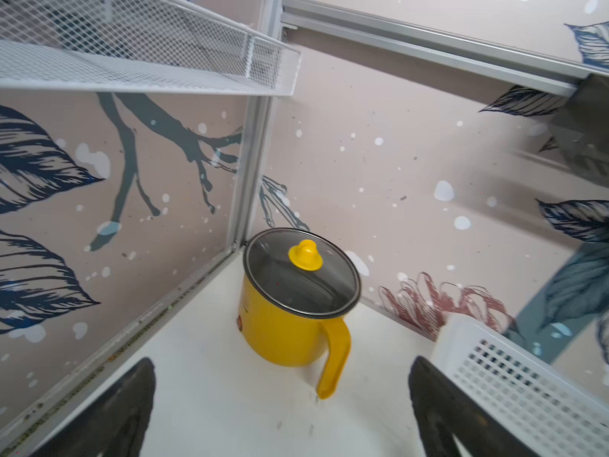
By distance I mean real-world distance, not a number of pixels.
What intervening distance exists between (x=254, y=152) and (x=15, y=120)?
358mm

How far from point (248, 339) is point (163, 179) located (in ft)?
0.808

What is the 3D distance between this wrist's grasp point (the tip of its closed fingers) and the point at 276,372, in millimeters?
303

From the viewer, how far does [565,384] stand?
0.376m

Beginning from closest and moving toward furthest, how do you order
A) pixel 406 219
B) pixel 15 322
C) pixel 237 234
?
pixel 15 322
pixel 406 219
pixel 237 234

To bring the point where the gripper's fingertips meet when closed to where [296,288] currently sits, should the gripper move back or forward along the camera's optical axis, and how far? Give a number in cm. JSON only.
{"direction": "forward", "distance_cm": 22.8}

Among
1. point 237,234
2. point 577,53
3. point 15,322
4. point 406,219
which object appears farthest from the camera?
point 237,234

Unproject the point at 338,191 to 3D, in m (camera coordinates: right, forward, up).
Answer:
(0.064, 0.514, 0.068)

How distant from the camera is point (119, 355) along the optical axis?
362mm

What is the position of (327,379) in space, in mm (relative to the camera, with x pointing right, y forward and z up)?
(26, 320, -172)

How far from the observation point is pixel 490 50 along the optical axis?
0.343m

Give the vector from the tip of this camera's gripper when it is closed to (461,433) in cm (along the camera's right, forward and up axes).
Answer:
(5.1, -2.1, -0.3)

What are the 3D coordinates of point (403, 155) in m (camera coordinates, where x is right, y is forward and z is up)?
(0.166, 0.455, 0.117)

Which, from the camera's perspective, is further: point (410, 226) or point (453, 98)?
point (410, 226)

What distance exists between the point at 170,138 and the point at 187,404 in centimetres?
31.5

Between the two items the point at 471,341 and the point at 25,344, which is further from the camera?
the point at 471,341

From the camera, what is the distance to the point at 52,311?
26.5cm

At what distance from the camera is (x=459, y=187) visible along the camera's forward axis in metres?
0.448

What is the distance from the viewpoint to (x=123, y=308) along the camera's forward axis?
0.366 metres

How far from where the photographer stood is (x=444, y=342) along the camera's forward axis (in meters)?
0.361

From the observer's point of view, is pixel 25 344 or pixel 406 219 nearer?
pixel 25 344

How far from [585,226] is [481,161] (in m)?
0.168

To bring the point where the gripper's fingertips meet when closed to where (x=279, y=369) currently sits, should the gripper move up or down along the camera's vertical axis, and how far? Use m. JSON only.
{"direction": "down", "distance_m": 0.139}

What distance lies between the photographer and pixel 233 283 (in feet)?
1.527

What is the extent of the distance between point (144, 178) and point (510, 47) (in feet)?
1.646

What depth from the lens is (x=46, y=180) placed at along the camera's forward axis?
0.214 m

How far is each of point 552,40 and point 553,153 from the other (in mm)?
137
